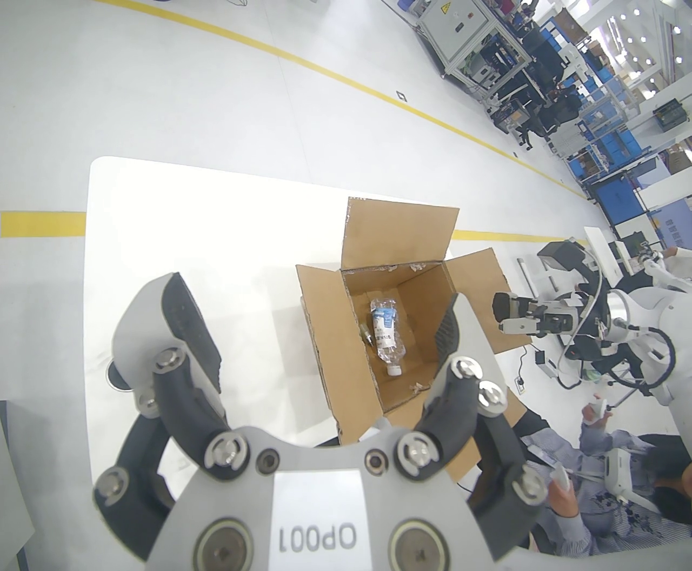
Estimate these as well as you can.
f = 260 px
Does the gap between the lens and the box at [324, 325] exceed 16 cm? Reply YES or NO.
YES

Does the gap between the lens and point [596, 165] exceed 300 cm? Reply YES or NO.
YES

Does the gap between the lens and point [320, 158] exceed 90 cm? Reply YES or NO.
YES

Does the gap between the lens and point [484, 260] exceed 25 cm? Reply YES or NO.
YES

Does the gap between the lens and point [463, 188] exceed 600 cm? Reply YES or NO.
NO

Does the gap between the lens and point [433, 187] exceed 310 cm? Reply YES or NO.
NO

